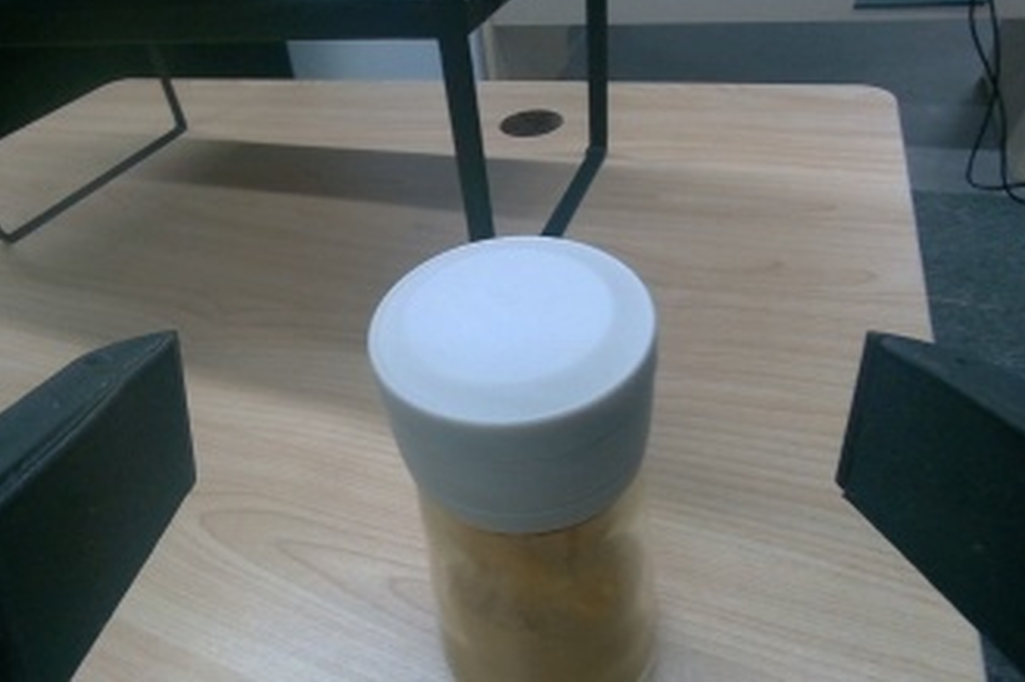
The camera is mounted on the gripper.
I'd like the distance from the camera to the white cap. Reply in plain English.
In camera coordinates, the white cap has a depth of 17.3 centimeters.

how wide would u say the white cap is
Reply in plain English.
The breadth of the white cap is about 6.5 centimeters.

